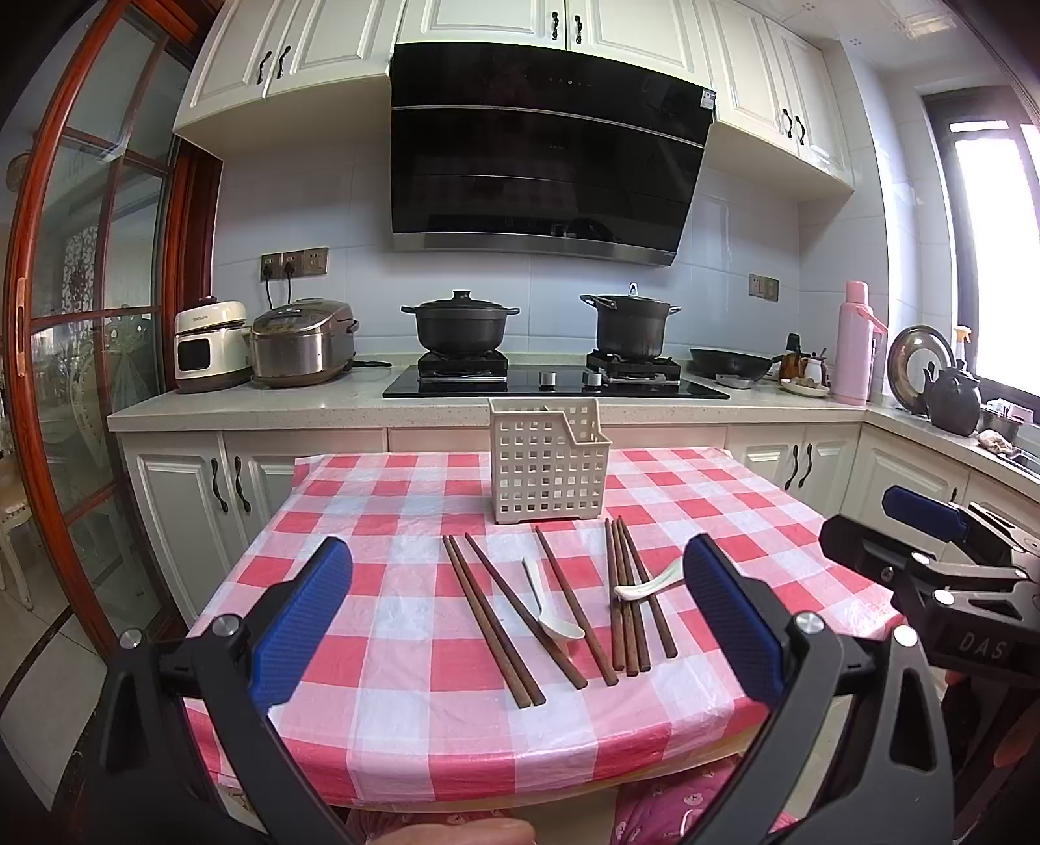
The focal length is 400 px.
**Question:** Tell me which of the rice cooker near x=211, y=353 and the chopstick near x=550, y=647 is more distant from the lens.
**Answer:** The rice cooker.

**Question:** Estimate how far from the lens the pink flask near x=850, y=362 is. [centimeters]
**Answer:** Approx. 91.3 centimeters.

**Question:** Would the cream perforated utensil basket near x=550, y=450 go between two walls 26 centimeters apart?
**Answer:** Yep.

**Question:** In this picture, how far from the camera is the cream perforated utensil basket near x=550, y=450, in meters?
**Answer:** Approx. 0.483 meters.

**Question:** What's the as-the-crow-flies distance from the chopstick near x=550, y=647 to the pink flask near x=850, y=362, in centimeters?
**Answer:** Approx. 123.4 centimeters.

